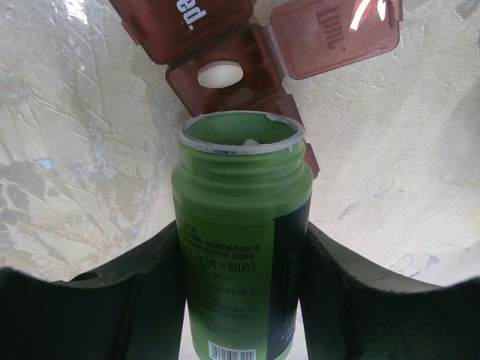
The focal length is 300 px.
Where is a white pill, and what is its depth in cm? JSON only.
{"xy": [220, 73], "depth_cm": 11.3}
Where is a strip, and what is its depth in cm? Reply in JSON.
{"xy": [187, 30], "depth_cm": 9.4}
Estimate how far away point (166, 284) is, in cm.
9.4
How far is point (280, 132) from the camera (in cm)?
10.7
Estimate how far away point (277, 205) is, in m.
0.086
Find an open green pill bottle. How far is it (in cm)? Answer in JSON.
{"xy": [240, 225], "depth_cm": 8.6}
